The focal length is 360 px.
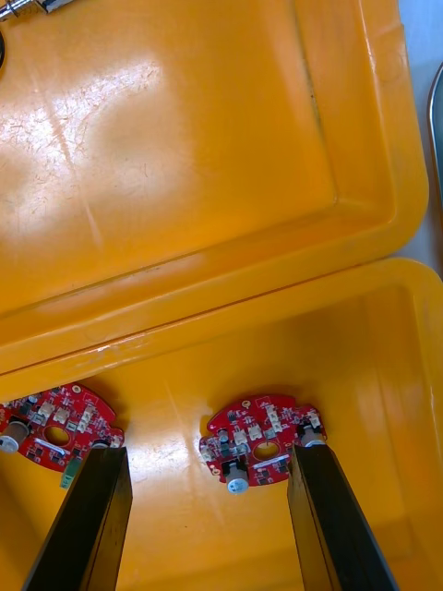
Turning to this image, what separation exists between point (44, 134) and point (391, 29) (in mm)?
188

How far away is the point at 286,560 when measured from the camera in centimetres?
30.9

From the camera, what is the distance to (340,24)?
6.33 inches

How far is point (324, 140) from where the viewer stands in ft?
0.71

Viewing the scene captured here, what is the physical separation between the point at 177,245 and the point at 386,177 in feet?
0.41

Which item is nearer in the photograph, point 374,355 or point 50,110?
point 50,110

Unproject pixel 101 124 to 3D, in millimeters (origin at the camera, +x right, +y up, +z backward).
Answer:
(-67, 97, -215)

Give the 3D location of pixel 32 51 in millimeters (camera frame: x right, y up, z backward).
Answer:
(-102, 134, -204)

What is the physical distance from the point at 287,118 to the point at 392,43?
0.242 ft

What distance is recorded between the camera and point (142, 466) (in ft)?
0.93

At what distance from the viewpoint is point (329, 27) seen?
17.1 cm

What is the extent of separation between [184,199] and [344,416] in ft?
0.65

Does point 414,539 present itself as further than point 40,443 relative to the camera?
Yes

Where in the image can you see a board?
[264,439]

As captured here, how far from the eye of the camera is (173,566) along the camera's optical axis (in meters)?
0.31

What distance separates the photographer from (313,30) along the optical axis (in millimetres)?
191

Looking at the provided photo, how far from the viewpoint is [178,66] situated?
207mm
